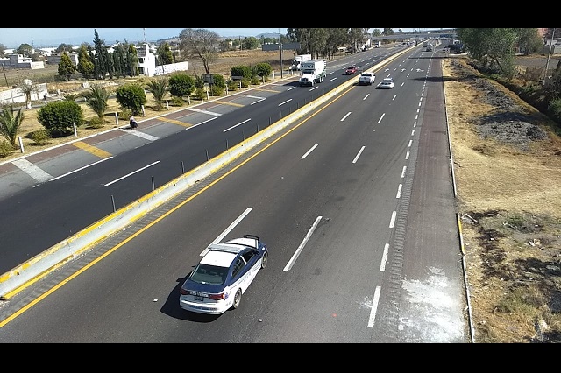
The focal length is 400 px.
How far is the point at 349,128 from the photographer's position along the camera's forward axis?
102 feet

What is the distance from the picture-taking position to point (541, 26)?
2.18 m

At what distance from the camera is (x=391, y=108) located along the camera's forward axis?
3897 centimetres

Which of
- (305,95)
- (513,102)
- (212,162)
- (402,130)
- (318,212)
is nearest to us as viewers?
(318,212)

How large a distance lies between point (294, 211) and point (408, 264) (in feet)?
17.4

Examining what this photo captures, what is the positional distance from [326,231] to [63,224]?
9815mm

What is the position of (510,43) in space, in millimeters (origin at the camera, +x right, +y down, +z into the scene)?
(30455, -18969, 53094)

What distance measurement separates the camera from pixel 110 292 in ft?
36.9

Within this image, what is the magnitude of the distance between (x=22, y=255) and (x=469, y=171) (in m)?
20.5

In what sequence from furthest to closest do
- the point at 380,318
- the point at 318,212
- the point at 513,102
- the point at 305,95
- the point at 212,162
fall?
1. the point at 305,95
2. the point at 513,102
3. the point at 212,162
4. the point at 318,212
5. the point at 380,318

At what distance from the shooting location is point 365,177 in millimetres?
20406

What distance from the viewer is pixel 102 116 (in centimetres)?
3216

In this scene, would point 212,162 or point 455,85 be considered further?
point 455,85

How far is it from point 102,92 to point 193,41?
164ft

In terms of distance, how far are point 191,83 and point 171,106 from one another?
386 centimetres

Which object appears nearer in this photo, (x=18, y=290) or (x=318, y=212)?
(x=18, y=290)

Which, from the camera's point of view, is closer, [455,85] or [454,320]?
[454,320]

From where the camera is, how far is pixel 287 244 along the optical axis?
45.9 feet

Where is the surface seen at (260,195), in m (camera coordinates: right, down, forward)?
(-0.89, 0.42, 18.20)

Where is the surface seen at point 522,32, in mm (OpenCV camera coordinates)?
(38122, -24197, 63094)

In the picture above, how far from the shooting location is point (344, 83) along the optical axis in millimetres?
52719

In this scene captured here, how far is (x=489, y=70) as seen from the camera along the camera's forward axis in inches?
2712

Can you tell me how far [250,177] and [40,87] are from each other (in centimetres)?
5110
